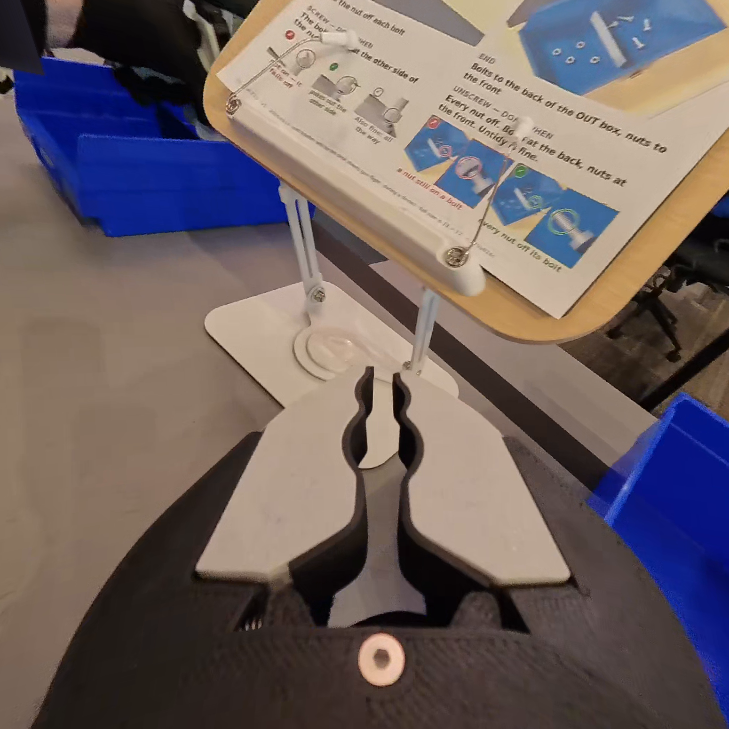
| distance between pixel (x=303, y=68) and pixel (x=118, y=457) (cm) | 29.5 |
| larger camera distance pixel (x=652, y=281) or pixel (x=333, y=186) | pixel (x=652, y=281) |
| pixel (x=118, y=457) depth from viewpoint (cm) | 25.9 |
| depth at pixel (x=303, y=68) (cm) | 28.1 |
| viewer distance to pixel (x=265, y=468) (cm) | 8.5 |
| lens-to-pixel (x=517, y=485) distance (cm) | 7.8 |
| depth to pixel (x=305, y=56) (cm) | 28.2 |
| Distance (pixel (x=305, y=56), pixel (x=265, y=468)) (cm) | 30.7 |
